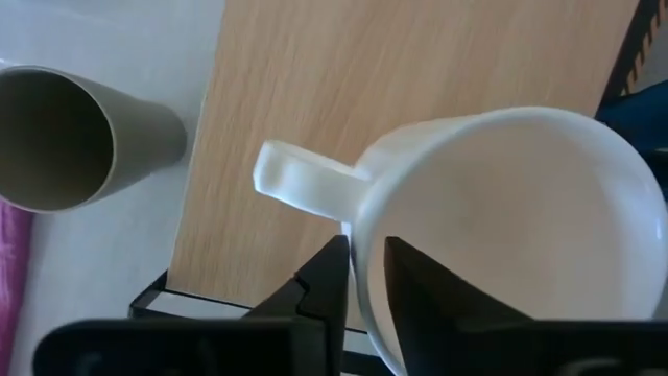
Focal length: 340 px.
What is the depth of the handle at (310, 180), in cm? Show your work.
True size ≈ 1.8 cm
Opposite edges: (300, 208), (320, 155)
Size in pixels = √((320 − 300)² + (208 − 155)²) = 57 px
Distance = focal length × true size ÷ size in pixels = 340 × 1.8 ÷ 57 = 10.7 cm
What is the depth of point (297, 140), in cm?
17.4
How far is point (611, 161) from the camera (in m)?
0.107
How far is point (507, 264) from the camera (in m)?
0.136
